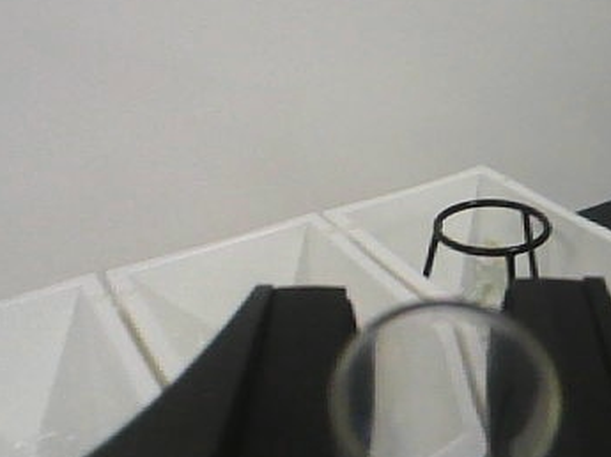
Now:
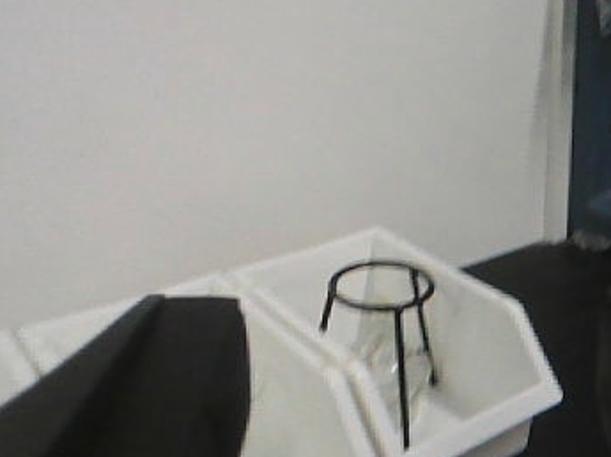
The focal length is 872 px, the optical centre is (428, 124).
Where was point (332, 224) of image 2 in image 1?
[432, 161]
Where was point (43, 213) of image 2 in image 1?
[126, 147]
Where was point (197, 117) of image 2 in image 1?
[286, 44]
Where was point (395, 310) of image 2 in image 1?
[507, 255]
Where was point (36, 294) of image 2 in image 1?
[122, 233]
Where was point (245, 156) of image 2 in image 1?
[338, 87]
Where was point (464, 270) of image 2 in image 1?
[581, 213]
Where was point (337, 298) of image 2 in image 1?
[442, 240]
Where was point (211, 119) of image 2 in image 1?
[301, 46]
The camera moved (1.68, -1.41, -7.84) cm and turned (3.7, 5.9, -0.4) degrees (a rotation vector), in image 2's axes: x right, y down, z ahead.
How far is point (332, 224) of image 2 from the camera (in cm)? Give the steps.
In image 1: (432, 161)
Lens distortion: small
Corrected for the turn = (432, 161) rotated by (-3.7, -5.9, 0.4) degrees = (341, 218)
Parallax in x = 341 − 332 = 9 px, too small to triangulate
Depth by eye ≈ 85.9 cm
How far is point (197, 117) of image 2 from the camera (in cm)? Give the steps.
In image 1: (286, 44)
Lens distortion: small
Corrected for the turn = (286, 44) rotated by (-3.7, -5.9, 0.4) degrees = (193, 98)
Parallax in y = 98 − 117 = -19 px
Pixels from centre = 98 − 124 = -26 px
Depth = (focal length × move down − pixels from centre × move ahead) ÷ parallax = (872 × (-1.41) − (-26) × (-7.84)) ÷ (-19) = (-1229.52 − 203.84) ÷ (-19) = -1433.36 ÷ (-19) = 75.4 cm
